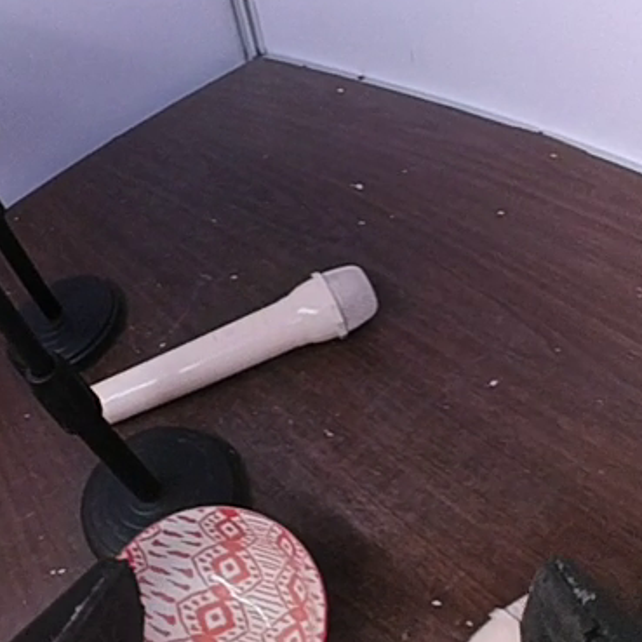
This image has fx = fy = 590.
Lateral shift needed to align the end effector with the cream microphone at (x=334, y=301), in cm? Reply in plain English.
The arm's lateral step to align the jaws with the cream microphone at (x=334, y=301) is 0.6 cm to the right.
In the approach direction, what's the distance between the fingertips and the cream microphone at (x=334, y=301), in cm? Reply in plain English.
The gripper's remaining advance to be level with the cream microphone at (x=334, y=301) is 29.2 cm.
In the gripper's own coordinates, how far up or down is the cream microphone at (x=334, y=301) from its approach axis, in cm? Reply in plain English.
The gripper's vertical error to the cream microphone at (x=334, y=301), expressed in its own frame, is 8.7 cm down.
